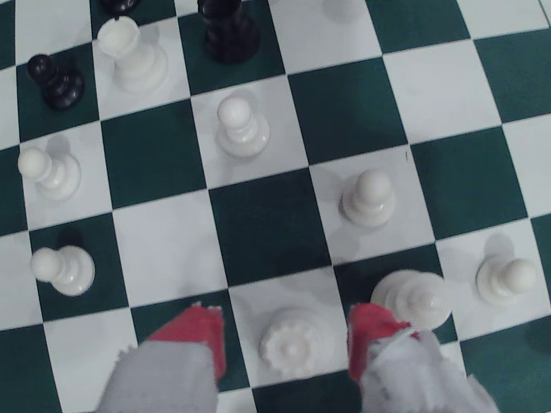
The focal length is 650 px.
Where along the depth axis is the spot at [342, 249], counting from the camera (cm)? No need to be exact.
approx. 22 centimetres

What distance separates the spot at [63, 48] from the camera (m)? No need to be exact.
approx. 0.25 metres

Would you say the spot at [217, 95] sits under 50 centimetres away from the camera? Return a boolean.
true

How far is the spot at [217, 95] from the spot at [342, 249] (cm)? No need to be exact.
approx. 7 centimetres

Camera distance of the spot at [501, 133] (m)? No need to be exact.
approx. 0.23 metres

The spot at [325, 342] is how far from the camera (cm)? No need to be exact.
approx. 22 centimetres

